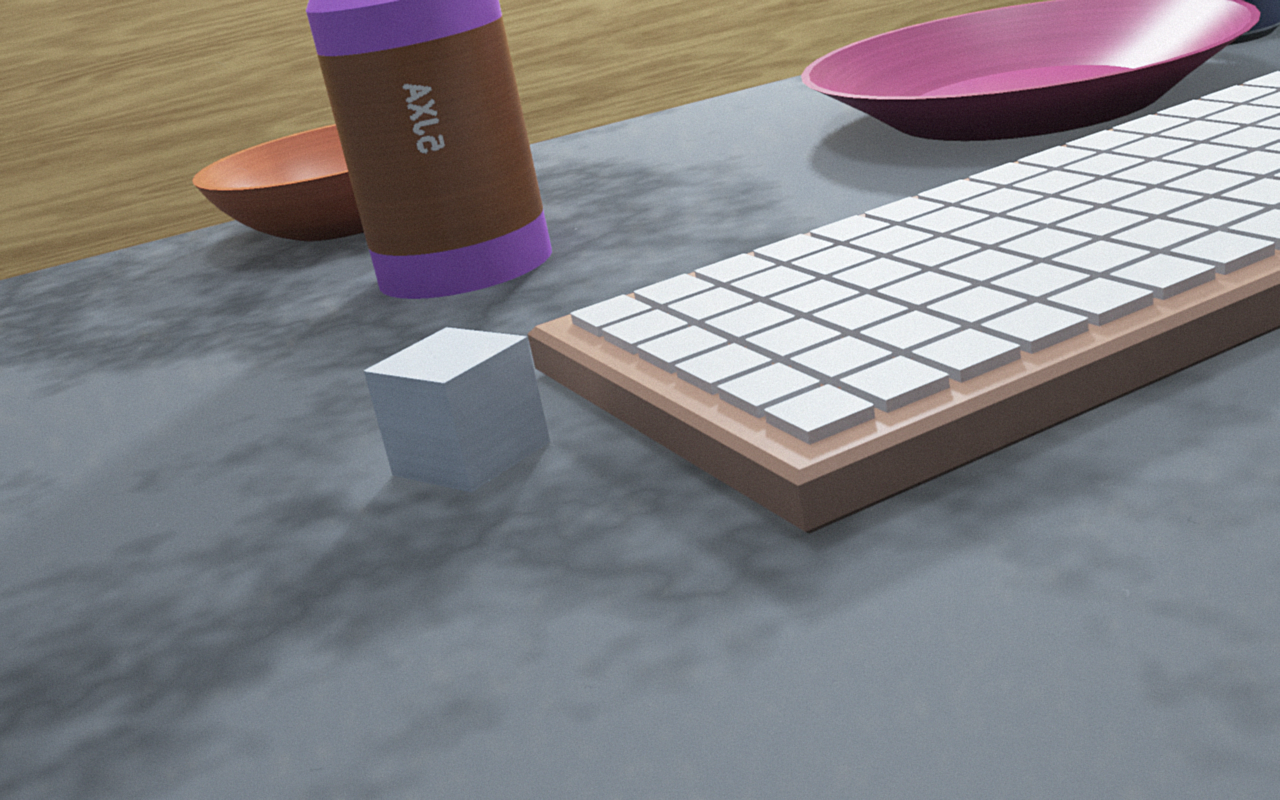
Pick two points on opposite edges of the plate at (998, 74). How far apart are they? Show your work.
True size ≈ 13.8 cm
Opposite edges: (833, 98), (1232, 41)
Size in pixels = sqrt((1232 - 833)^2 + (98 - 41)^2) = 403 px
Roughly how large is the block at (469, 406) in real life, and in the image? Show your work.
True size ≈ 3.8 cm
Opposite edges: (380, 431), (537, 388)
Size in pixels = sqrt((537 - 380)^2 + (431 - 388)^2) = 163 px
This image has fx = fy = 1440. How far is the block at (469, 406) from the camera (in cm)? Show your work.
Depth = focal length * true size / size in pixels = 1440 * 3.8 / 163 = 33.6 cm
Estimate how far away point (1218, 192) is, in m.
0.371
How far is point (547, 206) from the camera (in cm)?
55.5
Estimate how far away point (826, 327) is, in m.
0.338
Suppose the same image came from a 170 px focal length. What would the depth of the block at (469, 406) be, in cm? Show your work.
Depth = focal length * true size / size in pixels = 170 * 3.8 / 163 = 4.0 cm
